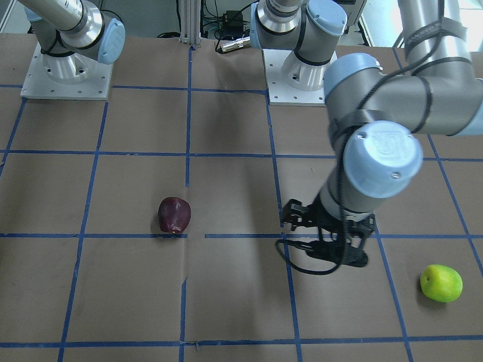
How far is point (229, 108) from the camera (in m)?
1.06
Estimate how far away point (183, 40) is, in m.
1.17
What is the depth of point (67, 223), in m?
0.86
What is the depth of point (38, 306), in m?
0.76
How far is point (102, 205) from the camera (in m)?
0.89
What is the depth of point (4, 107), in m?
1.03
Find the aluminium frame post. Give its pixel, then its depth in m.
(190, 10), 1.089 m
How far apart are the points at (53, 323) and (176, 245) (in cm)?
30.5
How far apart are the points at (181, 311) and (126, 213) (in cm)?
27.5
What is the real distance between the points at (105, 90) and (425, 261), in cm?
99.0
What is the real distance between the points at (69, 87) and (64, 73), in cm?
4.3
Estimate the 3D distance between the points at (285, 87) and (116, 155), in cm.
55.4
